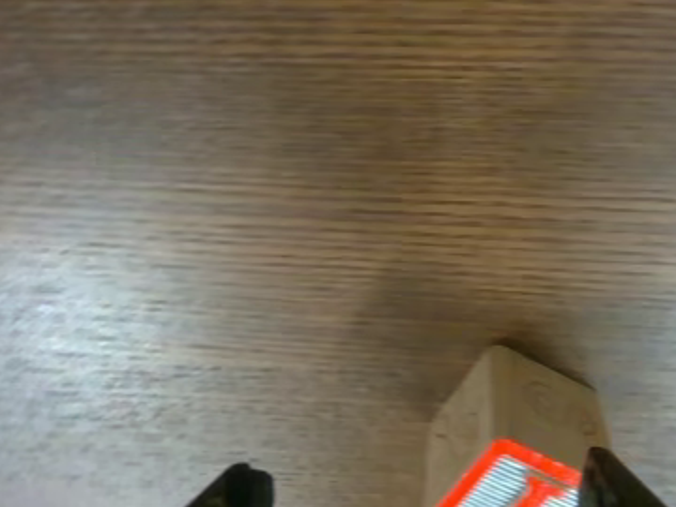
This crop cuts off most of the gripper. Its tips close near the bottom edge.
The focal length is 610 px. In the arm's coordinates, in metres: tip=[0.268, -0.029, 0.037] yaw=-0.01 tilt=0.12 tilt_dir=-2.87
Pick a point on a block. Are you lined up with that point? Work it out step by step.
Block: pixel (517, 427)
Spot straight below the gripper: (423, 328)
Offset right in the picture ~ 0.021 m
Offset up in the picture ~ -0.007 m
Picture right, in the arm's axes = (cos(yaw), sin(yaw)) = (cos(-0.01), sin(-0.01)) = (1.000, -0.010)
Picture up, in the arm's axes = (-sin(yaw), cos(yaw)) = (0.010, 1.000)
Move = offset right * picture right + offset up * picture up = 0.021 * (1.000, -0.010) + (-0.007) * (0.010, 1.000) = (0.021, -0.007) m
Target = tip + move = (0.268, -0.029) + (0.021, -0.007) = (0.289, -0.036) m
Distance to move = sqrt(0.021**2 + (-0.007)**2) = 0.022 m
Lined up (within 0.02 m)? 0.022 >= 0.02, so no
